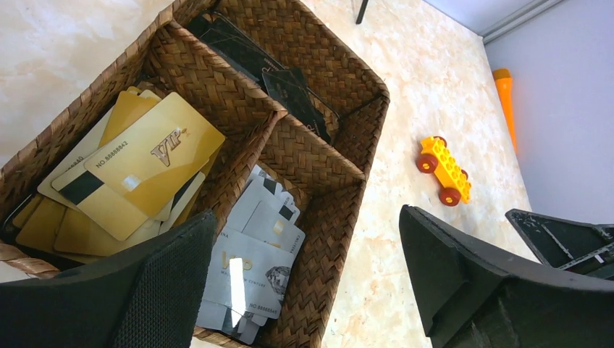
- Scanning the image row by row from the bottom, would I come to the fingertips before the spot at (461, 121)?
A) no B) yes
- B) yes
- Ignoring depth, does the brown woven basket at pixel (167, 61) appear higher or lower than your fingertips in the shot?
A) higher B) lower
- A) higher
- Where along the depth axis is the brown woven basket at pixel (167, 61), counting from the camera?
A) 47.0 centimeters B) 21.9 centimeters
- B) 21.9 centimeters
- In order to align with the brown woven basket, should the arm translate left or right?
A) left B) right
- A) left
